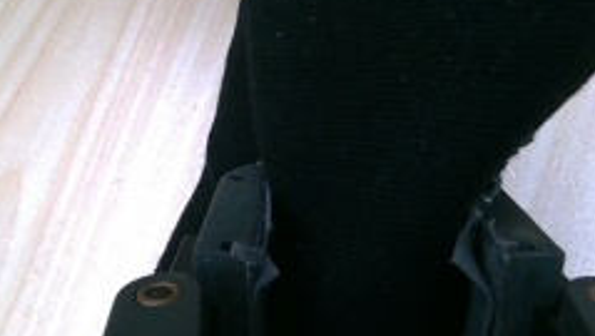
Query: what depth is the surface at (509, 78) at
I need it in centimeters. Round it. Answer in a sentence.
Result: The estimated depth of the surface at (509, 78) from the camera is 7 centimeters.
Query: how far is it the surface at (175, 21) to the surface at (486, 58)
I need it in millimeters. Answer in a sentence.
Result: Going straight from the surface at (175, 21) to the surface at (486, 58) covers 110 millimeters.
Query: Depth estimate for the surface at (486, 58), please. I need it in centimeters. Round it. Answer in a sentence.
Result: From where the picture was taken, the surface at (486, 58) is about 7 centimeters away.
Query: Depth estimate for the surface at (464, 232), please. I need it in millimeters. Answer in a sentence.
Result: The range from the camera to the surface at (464, 232) is 89 millimeters.
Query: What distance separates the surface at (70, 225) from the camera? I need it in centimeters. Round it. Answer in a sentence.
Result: Relative to the camera, the surface at (70, 225) sits at a depth of 15 centimeters.
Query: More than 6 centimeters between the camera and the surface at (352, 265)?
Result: Yes
